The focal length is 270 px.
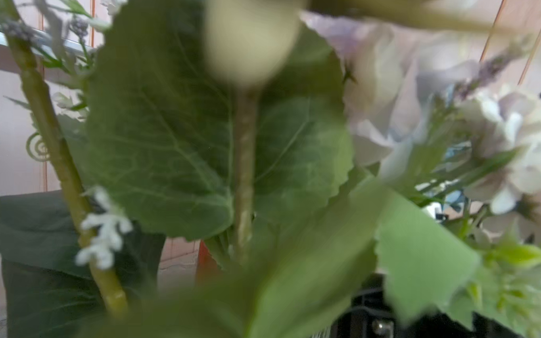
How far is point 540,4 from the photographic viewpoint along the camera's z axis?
1.610 feet

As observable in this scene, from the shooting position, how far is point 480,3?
53.4 cm

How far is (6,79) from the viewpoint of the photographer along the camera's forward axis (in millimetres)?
375

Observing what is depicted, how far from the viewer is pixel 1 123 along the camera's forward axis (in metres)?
0.38
